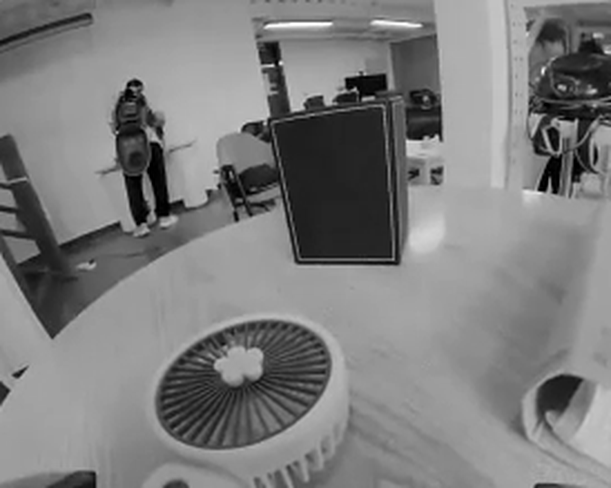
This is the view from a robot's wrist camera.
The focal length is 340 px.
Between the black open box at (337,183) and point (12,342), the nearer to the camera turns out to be the black open box at (337,183).
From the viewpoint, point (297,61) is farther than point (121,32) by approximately 186.5 cm.
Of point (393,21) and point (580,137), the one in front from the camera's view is point (580,137).
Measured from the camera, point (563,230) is 28.4 cm away.
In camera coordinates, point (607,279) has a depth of 12.5 cm.
